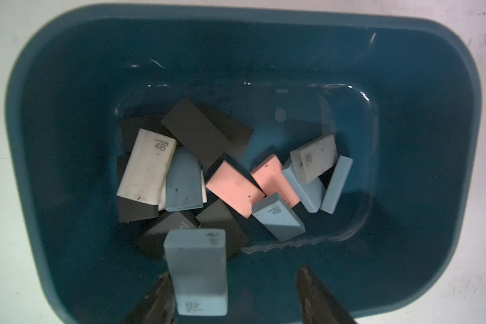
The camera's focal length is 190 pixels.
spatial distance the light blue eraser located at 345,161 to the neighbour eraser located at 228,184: 9.4 cm.
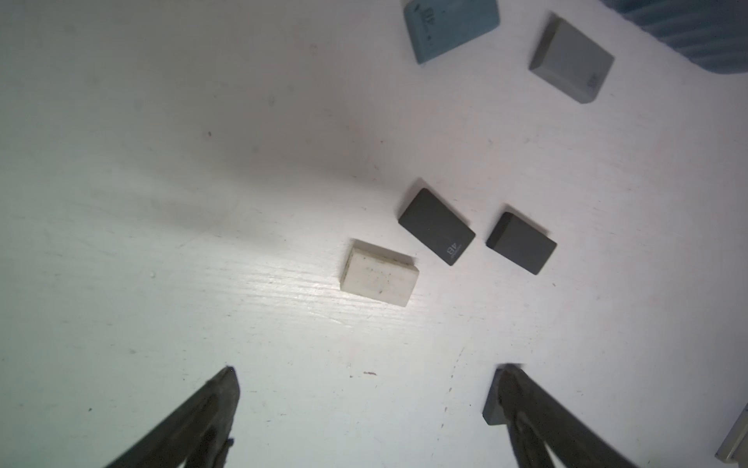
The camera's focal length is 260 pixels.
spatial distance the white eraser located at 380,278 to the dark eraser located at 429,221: 4.4 cm.
